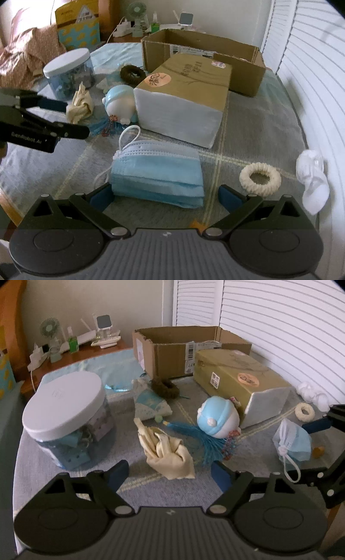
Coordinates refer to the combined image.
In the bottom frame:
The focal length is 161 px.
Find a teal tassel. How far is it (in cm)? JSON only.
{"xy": [200, 440], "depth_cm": 18.3}
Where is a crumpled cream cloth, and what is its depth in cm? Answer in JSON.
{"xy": [169, 452], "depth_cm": 14.3}
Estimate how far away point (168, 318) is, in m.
0.831
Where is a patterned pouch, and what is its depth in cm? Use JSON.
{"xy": [151, 406], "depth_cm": 19.9}
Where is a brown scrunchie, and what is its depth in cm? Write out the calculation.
Pixel: (165, 387)
Opposite edges: (152, 379), (176, 398)
Size in pixels = √((176 − 152)² + (398 − 379)²) = 31 px
True size ≈ 4.4 cm
Distance = focal length × true size / size in pixels = 161 × 4.4 / 31 = 22.9 cm
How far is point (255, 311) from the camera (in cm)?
32.7
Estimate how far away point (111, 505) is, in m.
0.062
